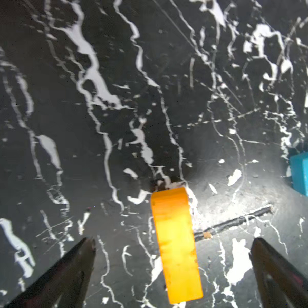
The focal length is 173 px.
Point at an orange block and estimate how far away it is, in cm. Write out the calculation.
Position in the image: (175, 245)
Opposite edges: (159, 248), (195, 242)
Size in pixels = √((195 − 159)² + (248 − 242)²) = 36 px
Real size ≈ 2.8 cm
Distance = focal length × real size / size in pixels = 173 × 2.8 / 36 = 13.5 cm
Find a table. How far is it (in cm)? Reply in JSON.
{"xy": [40, 106], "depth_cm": 12.7}
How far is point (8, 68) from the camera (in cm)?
12.3
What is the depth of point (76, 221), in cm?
14.0
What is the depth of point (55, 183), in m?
0.135
